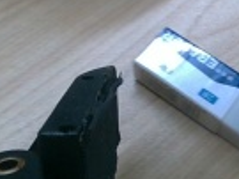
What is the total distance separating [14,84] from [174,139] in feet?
0.184

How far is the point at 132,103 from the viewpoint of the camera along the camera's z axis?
12.7 cm

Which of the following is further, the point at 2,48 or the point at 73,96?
the point at 2,48

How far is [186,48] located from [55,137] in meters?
0.064

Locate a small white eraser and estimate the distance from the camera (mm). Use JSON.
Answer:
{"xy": [204, 85], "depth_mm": 115}

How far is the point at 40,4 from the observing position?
148 mm

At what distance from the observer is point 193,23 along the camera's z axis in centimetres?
14.0

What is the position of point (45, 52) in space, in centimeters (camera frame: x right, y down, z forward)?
(-2.5, -1.3, 13.8)

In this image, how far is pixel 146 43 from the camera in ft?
0.450

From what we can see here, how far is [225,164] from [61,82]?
0.060m

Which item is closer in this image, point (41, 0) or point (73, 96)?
point (73, 96)

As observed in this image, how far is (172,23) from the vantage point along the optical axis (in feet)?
0.460

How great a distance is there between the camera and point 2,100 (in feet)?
0.429

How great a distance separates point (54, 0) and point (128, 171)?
0.233 feet

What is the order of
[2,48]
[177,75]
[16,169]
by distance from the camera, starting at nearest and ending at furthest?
[16,169] → [177,75] → [2,48]

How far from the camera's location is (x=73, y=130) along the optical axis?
0.071 m

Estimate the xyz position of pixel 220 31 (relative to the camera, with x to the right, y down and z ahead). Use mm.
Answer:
(37, -22, 138)

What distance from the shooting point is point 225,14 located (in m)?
0.141
